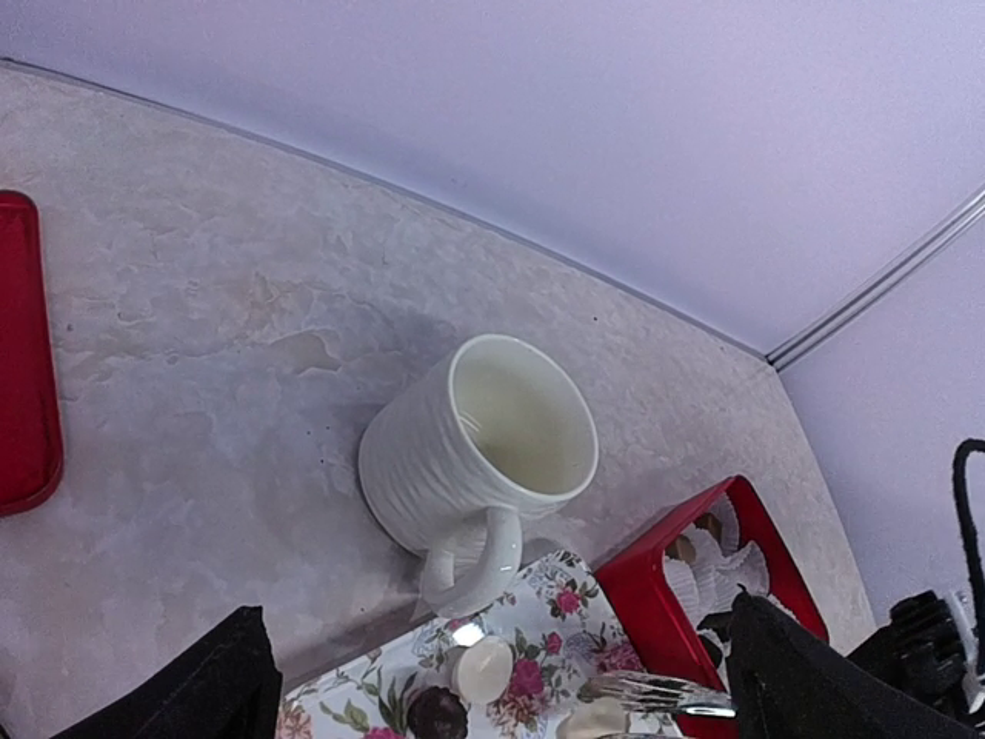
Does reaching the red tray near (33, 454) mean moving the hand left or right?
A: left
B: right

A

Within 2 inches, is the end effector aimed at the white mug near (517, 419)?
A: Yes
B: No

B

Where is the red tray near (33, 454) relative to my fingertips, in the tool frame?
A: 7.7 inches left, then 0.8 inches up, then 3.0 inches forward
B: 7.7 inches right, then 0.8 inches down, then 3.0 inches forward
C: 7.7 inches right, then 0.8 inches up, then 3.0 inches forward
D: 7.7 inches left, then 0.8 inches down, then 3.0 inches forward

D

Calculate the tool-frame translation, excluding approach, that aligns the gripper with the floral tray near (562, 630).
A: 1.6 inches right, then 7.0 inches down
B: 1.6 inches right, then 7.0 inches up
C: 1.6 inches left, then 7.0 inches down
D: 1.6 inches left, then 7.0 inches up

A

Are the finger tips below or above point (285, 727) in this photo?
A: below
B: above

B

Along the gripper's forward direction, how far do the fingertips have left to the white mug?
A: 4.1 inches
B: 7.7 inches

B

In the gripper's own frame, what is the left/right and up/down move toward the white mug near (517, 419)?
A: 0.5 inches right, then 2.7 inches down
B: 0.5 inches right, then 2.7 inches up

A

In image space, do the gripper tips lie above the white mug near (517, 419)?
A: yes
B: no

B

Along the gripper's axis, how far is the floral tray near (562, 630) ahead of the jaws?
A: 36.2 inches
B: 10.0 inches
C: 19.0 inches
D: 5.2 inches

D

